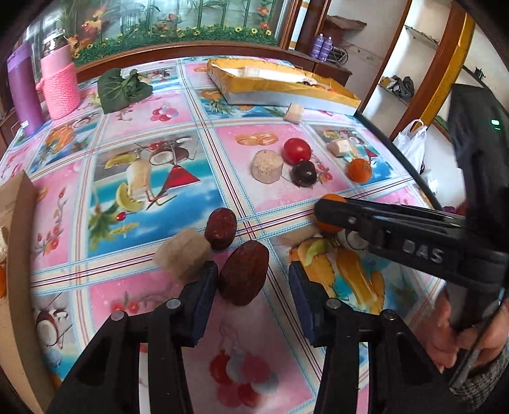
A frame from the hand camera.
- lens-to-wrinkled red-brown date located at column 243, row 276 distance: 10.8cm.
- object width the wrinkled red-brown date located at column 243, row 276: 2.7cm.
